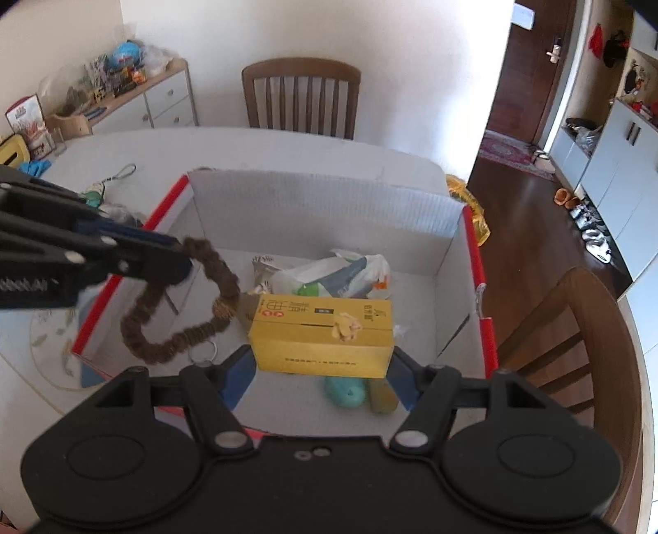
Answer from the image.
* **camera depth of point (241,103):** 1161 mm.
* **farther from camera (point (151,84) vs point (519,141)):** Point (519,141).
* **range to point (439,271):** 321 mm.
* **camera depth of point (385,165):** 478 mm.
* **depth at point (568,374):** 341 mm.
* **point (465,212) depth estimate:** 248 mm.
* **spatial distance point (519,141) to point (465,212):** 2975 mm.
